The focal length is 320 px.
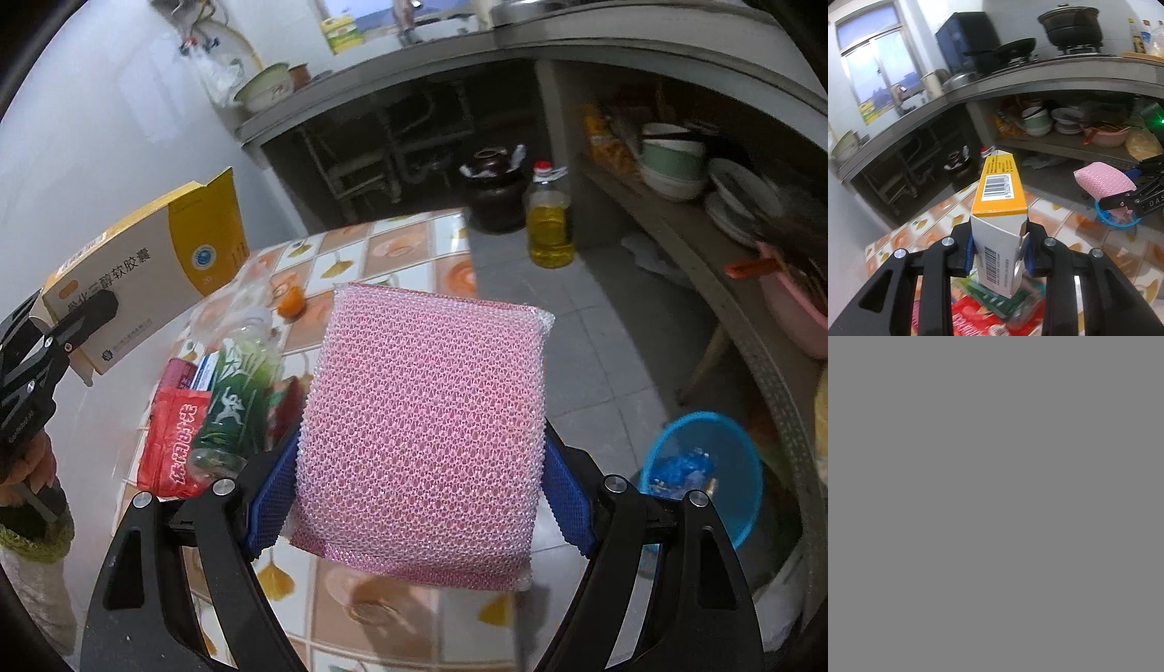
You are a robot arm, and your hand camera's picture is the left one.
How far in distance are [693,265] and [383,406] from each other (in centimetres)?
58.7

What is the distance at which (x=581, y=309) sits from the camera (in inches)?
32.55

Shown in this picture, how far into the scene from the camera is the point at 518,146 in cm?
96.2

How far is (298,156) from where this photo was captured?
3.761 feet

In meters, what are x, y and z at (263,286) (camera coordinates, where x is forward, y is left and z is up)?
(0.489, 0.273, 0.091)

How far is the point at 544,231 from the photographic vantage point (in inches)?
35.30

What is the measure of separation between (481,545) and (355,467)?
4.5 cm

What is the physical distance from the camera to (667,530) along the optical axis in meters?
0.053

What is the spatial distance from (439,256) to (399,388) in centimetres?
30.5

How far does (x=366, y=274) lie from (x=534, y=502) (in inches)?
14.24

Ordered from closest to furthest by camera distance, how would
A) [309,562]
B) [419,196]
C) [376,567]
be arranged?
[376,567], [309,562], [419,196]

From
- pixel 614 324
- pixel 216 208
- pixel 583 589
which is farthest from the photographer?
pixel 614 324

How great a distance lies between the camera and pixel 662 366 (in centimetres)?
63.6

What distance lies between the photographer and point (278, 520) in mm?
73

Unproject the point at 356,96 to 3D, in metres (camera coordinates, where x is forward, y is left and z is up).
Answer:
(0.775, 0.212, 0.769)

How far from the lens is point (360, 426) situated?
0.092m

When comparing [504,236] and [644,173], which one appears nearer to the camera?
[644,173]

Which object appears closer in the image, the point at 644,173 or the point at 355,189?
the point at 644,173

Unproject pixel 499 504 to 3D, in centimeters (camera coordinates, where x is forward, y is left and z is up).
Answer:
(8.4, -2.2, -4.9)

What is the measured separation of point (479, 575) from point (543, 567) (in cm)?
57.1

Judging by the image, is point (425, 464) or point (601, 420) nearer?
point (425, 464)

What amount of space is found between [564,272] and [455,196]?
735mm

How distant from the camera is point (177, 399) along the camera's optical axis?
28.7 cm
